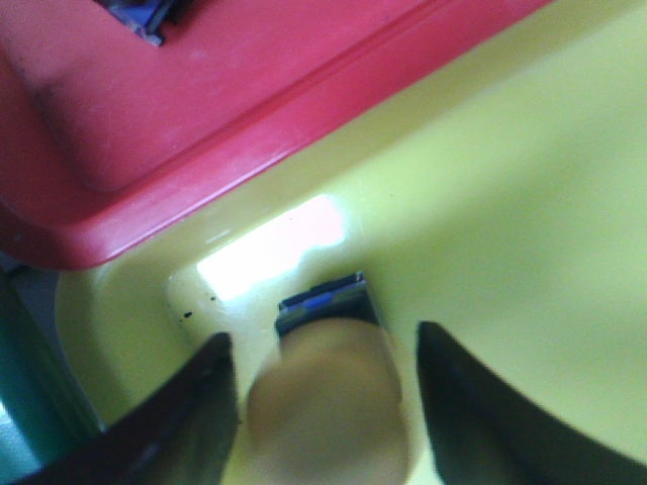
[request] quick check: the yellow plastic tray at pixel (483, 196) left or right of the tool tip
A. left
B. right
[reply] B
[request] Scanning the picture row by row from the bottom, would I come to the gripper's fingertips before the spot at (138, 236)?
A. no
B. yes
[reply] B
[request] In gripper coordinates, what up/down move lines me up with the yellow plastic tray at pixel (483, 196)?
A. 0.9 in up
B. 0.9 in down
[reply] A
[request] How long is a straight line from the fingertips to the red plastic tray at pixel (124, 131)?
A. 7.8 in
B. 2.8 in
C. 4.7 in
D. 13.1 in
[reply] C
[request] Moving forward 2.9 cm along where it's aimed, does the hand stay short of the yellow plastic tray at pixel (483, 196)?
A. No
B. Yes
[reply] B
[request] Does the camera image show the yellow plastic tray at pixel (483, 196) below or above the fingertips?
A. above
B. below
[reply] A
